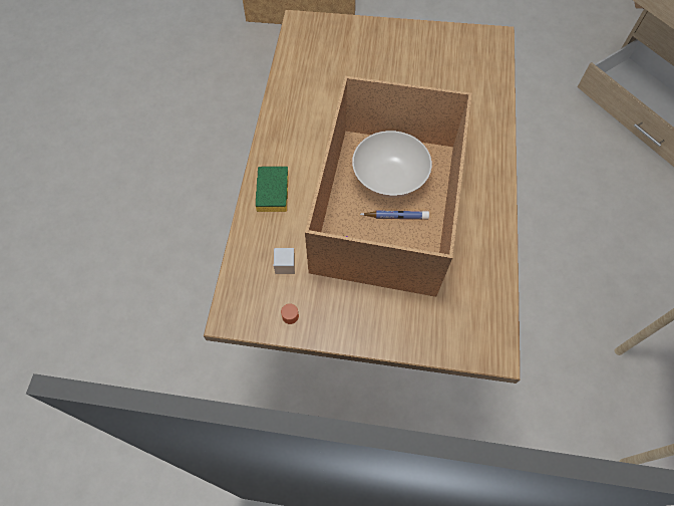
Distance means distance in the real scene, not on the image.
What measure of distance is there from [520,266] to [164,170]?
1515 mm

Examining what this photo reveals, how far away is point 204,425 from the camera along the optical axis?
20.98 inches

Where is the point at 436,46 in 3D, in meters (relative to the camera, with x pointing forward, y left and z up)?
(1.436, -0.253, 0.525)

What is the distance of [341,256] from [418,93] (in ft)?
1.273

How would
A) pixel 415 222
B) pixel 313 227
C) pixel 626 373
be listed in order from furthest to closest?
pixel 626 373 > pixel 415 222 > pixel 313 227

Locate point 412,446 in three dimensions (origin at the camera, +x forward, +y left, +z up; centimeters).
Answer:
(50.6, -6.8, -17.3)

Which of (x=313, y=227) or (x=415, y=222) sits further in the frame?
(x=415, y=222)

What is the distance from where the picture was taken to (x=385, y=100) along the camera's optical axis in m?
1.196

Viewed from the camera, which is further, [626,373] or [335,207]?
[626,373]

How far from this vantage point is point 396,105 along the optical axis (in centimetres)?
120.3

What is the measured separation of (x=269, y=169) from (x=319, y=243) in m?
0.293

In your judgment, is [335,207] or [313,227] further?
[335,207]

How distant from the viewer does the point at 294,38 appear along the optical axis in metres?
1.451

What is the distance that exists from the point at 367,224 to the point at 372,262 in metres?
0.169

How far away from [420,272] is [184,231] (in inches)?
56.64

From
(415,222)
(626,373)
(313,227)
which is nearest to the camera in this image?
(313,227)

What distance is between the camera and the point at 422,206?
1.212m

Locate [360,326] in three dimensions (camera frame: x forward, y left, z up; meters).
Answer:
(1.089, -0.045, -0.143)

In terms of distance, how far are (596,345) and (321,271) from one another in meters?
1.354

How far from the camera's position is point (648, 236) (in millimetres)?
2243

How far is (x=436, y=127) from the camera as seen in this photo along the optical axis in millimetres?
1237

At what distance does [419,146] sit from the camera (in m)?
1.228

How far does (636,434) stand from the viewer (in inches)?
74.72
